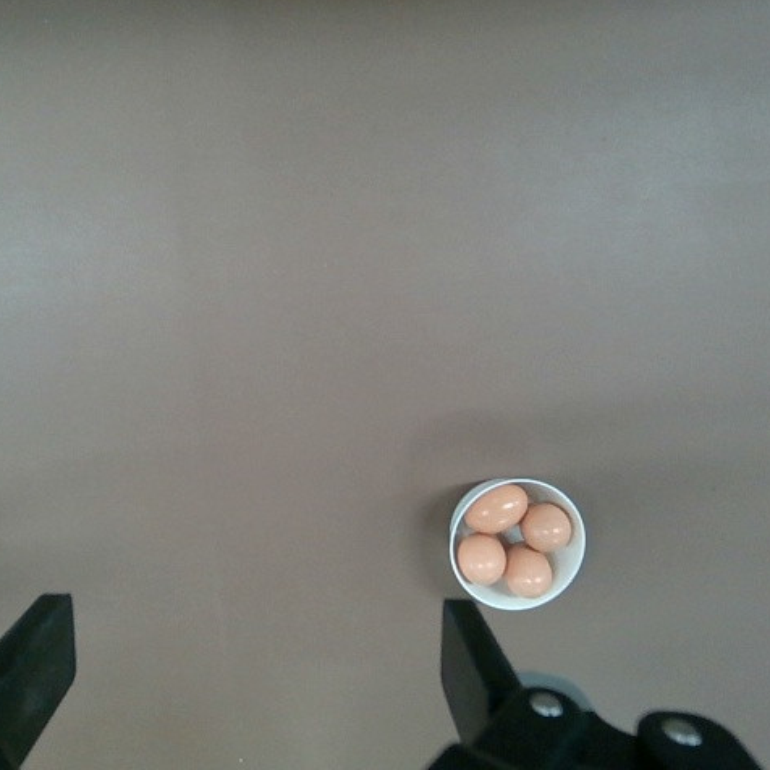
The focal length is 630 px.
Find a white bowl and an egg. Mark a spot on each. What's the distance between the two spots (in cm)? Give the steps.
White bowl: at (565, 560), depth ≈ 54.9 cm
Egg: at (479, 552), depth ≈ 53.2 cm
Difference in the image plane ≈ 8.2 cm
Depth difference = 54.9 − 53.2 = 1.7 cm
Distance = √(difference in the image plane² + depth difference²) = √(8.2² + 1.7²) = 8.4 cm
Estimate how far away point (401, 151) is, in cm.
53.7
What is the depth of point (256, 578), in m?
0.582
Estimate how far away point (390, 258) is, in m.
0.548
